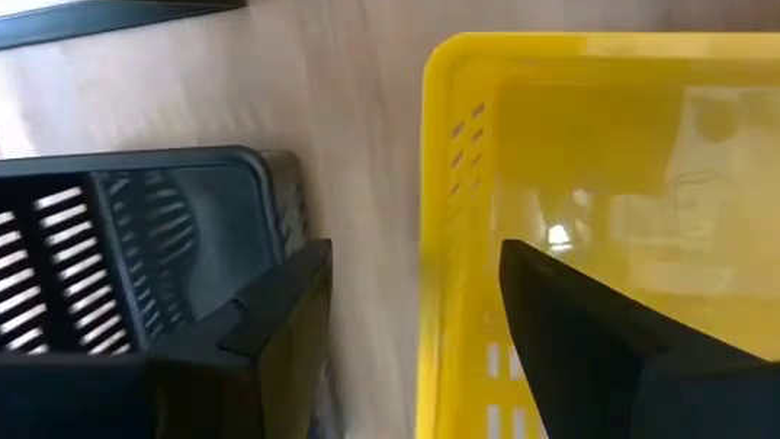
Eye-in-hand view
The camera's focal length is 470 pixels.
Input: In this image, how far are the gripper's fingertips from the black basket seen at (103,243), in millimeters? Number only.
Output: 139
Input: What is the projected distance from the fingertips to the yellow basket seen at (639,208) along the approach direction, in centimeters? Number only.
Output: 3.2
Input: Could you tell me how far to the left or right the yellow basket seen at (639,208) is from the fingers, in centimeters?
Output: right: 6.7
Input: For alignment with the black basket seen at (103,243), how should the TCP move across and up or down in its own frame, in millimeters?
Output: left: 118; down: 30
